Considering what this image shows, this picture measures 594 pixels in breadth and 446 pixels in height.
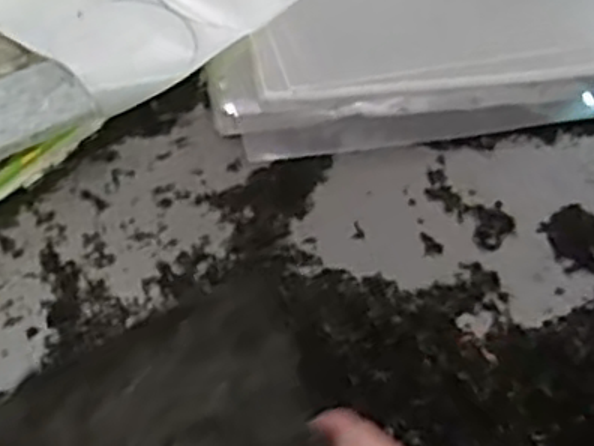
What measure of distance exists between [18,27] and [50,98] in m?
0.15

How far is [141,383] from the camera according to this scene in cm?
55.5

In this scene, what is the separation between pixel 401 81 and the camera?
94.0cm

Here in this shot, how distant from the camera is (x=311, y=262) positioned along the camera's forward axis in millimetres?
813

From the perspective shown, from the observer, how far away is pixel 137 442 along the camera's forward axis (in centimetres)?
54.6

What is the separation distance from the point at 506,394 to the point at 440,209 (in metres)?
0.18

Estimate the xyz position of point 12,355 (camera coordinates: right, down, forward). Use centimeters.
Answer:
(-22.8, 10.4, 74.9)

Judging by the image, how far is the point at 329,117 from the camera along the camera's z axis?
2.903 ft

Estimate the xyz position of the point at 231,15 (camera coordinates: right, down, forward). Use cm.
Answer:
(-6.7, -21.1, 92.2)

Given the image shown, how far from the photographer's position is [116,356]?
1.833 ft

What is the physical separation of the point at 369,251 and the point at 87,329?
25.0cm

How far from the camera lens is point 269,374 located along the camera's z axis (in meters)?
0.56

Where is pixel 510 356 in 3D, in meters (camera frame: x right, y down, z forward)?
(0.175, 0.108, 0.776)

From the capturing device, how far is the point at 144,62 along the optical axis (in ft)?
2.90

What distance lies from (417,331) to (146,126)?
32.2 centimetres

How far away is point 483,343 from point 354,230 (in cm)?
14.9

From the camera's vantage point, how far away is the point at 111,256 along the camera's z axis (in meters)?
0.80

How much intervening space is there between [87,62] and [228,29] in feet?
0.47
